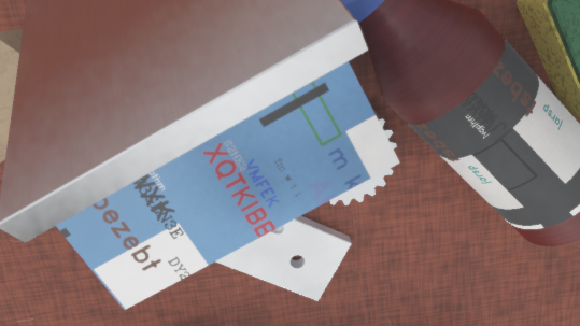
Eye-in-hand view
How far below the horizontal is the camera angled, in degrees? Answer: 70°
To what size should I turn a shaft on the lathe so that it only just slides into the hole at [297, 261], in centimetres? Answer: 0.9 centimetres
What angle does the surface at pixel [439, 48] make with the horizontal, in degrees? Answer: 27°
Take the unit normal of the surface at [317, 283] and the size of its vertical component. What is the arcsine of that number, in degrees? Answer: 90°
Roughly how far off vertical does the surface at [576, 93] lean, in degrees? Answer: 1°
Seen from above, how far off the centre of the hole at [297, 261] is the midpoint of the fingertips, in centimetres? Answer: 8.3 centimetres
